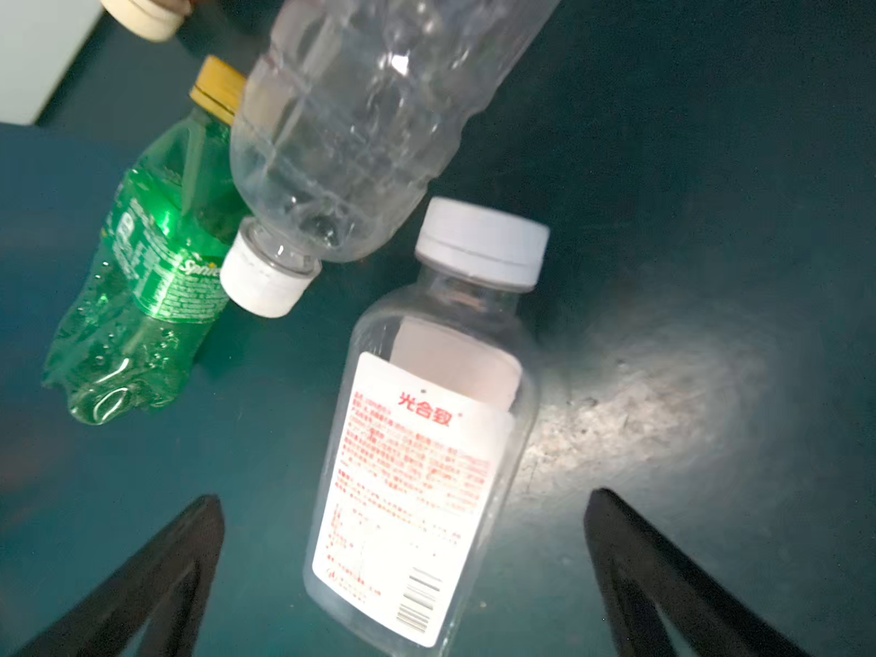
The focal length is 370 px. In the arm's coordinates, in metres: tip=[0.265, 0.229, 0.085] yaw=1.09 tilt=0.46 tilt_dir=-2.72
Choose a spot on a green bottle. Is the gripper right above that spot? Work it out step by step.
Green bottle: at (132, 329)
Going straight down, the gripper lands at: (417, 457)
Error right in the image ≈ -0.128 m
Error up in the image ≈ 0.027 m
Image right, in the arm's axes = (cos(yaw), sin(yaw)) = (cos(1.09), sin(1.09)) = (0.462, 0.887)
Image up, in the arm's axes = (-sin(yaw), cos(yaw)) = (-0.887, 0.462)
Move = error right × image right + error up × image up = -0.128 × (0.462, 0.887) + 0.027 × (-0.887, 0.462) = (-0.083, -0.101) m
New position = tip + move = (0.265, 0.229) + (-0.083, -0.101) = (0.182, 0.128) m
Length of the move = √((-0.083)² + (-0.101)²) = 0.131 m
Lined up (within 0.02 m)? 0.131 ≥ 0.02, so no
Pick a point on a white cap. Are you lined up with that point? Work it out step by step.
White cap: at (483, 242)
Going straight down, the gripper lands at: (417, 457)
Error right in the image ≈ 0.017 m
Error up in the image ≈ 0.063 m
Image right, in the arm's axes = (cos(yaw), sin(yaw)) = (cos(1.09), sin(1.09)) = (0.462, 0.887)
Image up, in the arm's axes = (-sin(yaw), cos(yaw)) = (-0.887, 0.462)
Move = error right × image right + error up × image up = 0.017 × (0.462, 0.887) + 0.063 × (-0.887, 0.462) = (-0.048, 0.044) m
New position = tip + move = (0.265, 0.229) + (-0.048, 0.044) = (0.217, 0.273) m
Length of the move = √((-0.048)² + 0.044²) = 0.065 m
Lined up (within 0.02 m)? 0.065 ≥ 0.02, so no
